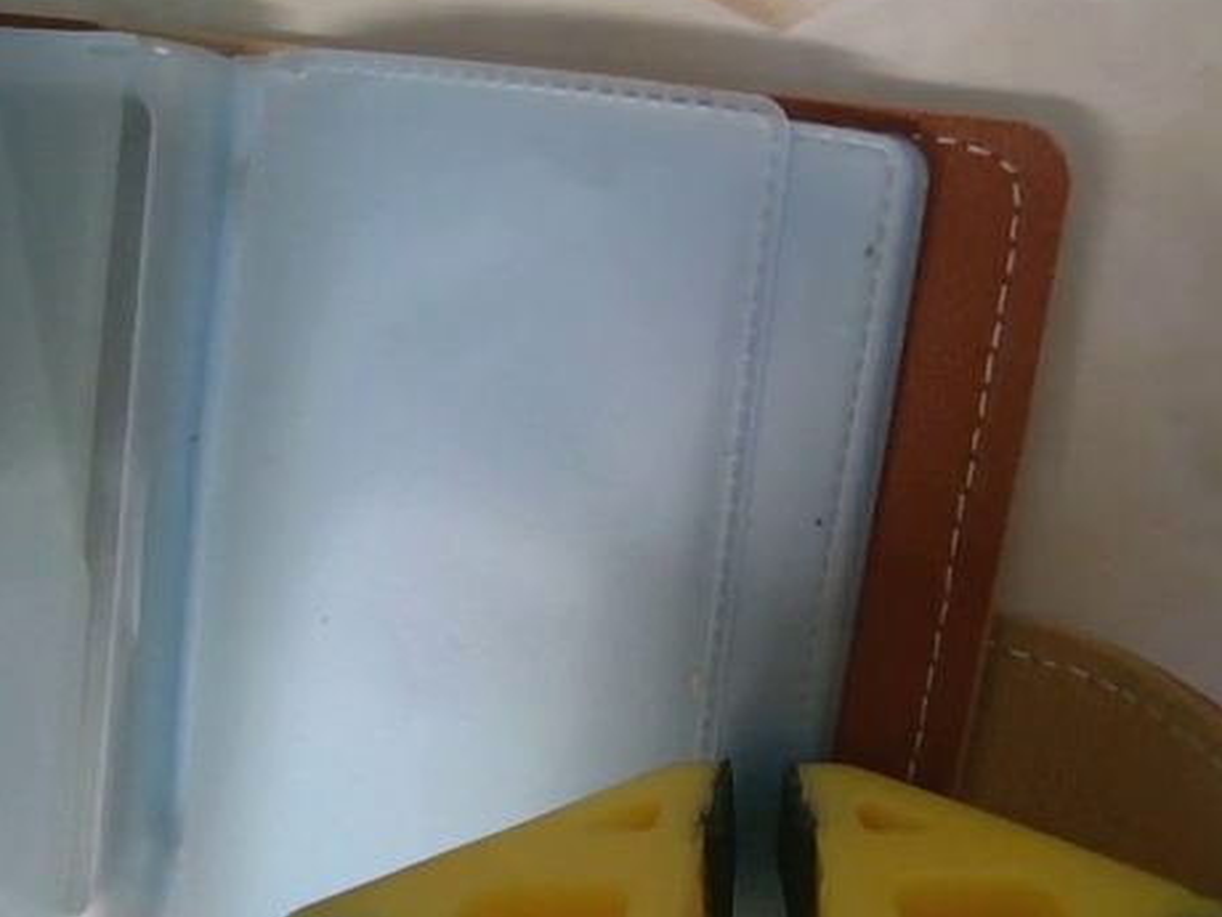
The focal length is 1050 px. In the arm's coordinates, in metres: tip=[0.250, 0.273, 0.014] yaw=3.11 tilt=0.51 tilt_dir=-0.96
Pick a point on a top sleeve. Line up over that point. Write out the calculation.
Top sleeve: pixel (758, 434)
Where the gripper would land: (764, 813)
Gap right in the image ≈ 0.000 m
Gap up in the image ≈ 0.034 m
Image right, in the arm's axes = (cos(yaw), sin(yaw)) = (cos(3.11), sin(3.11)) = (-1.000, 0.032)
Image up, in the arm's axes = (-sin(yaw), cos(yaw)) = (-0.032, -1.000)
Move = gap right * image right + gap up * image up = 0.000 * (-1.000, 0.032) + 0.034 * (-0.032, -1.000) = (-0.001, -0.034) m
Target = tip + move = (0.250, 0.273) + (-0.001, -0.034) = (0.249, 0.239) m
Length of the move = sqrt((-0.001)^2 + (-0.034)^2) = 0.034 m
Lined up already (within 0.02 m)? 0.034 >= 0.02, so no
